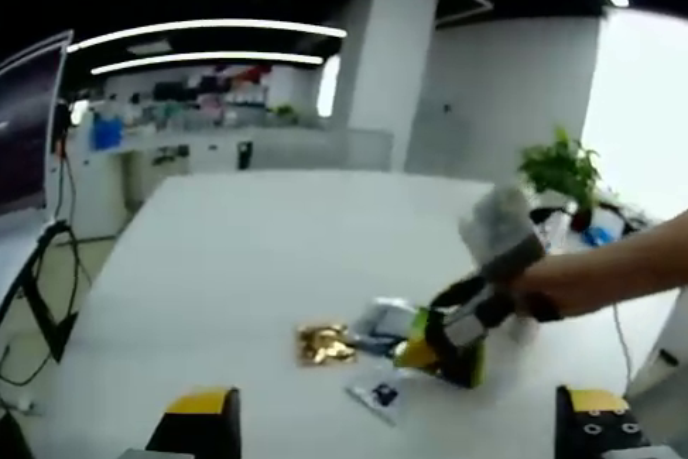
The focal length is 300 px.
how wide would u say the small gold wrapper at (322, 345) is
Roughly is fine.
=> 6 centimeters
